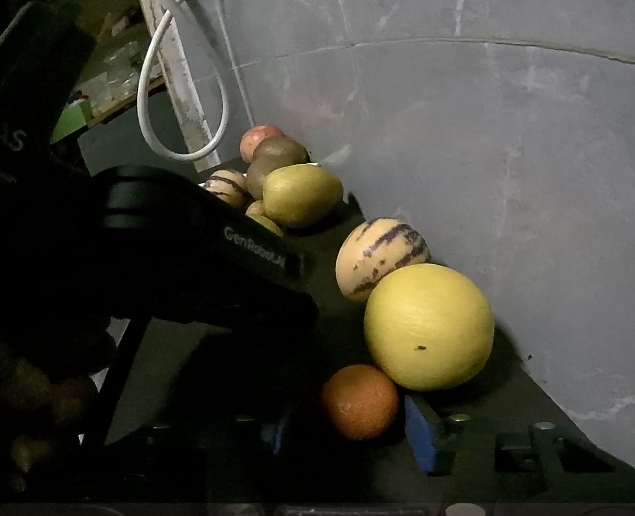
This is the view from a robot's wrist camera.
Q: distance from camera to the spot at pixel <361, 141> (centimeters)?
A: 28.4 centimeters
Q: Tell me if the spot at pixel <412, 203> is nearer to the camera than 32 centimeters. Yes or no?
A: Yes
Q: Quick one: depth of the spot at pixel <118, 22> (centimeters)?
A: 155.8 centimeters
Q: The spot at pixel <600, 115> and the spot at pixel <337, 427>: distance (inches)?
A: 5.9 inches
